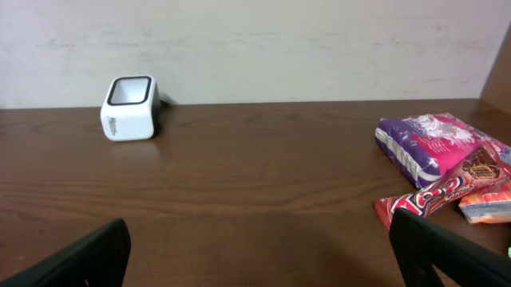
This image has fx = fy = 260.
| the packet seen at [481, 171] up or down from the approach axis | Down |
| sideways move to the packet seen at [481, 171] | Right by 10.5 in |
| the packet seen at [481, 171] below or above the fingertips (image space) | Above |
